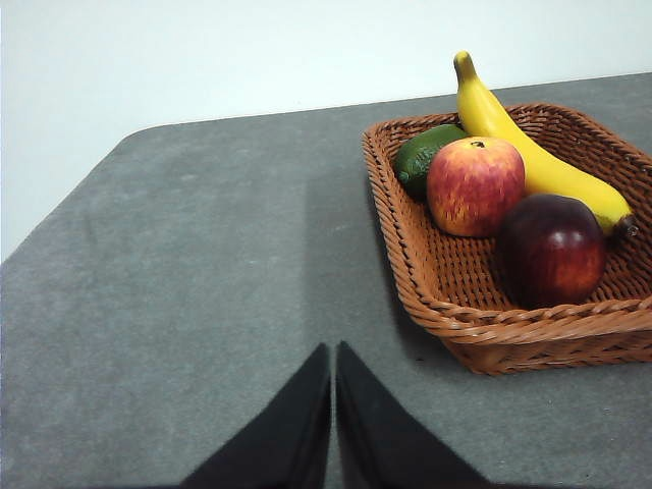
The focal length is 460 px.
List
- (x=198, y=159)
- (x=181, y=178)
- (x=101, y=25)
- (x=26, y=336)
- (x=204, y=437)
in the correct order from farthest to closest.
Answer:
(x=101, y=25) → (x=198, y=159) → (x=181, y=178) → (x=26, y=336) → (x=204, y=437)

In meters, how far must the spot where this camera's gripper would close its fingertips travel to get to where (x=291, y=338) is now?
0.18

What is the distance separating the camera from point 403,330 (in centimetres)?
29.3

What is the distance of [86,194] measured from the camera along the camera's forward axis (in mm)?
520

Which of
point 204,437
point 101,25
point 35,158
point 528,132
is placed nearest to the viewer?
point 204,437

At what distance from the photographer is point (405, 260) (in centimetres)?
25.2

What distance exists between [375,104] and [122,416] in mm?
570

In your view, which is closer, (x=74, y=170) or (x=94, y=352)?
(x=94, y=352)

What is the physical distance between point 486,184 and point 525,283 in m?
0.08

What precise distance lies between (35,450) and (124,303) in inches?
4.72

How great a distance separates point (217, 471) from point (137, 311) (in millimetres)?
293

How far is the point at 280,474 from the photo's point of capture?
69 millimetres

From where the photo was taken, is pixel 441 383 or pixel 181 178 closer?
pixel 441 383

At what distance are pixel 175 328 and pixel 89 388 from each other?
0.06 meters

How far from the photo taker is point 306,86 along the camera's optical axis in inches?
26.92

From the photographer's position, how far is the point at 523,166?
33.1 cm

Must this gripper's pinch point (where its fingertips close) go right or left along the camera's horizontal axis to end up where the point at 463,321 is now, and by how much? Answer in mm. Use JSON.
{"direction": "right", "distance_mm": 58}

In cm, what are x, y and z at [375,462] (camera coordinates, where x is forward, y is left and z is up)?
(7.1, -0.6, -3.3)

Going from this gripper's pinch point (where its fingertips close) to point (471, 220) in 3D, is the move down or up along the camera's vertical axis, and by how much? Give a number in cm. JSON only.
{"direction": "up", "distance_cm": 4.8}

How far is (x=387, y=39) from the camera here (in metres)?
0.66

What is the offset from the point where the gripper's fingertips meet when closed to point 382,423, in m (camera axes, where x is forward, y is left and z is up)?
(-0.041, -0.008, -0.002)

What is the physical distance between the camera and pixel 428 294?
0.22 m

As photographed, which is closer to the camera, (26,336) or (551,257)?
(551,257)

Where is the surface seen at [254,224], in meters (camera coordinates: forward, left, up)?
(0.427, 0.073, 0.019)

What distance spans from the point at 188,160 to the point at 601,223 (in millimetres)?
459

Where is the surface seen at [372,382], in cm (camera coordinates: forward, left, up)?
(9.8, -0.8, -2.9)

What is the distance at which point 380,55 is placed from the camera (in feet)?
2.19
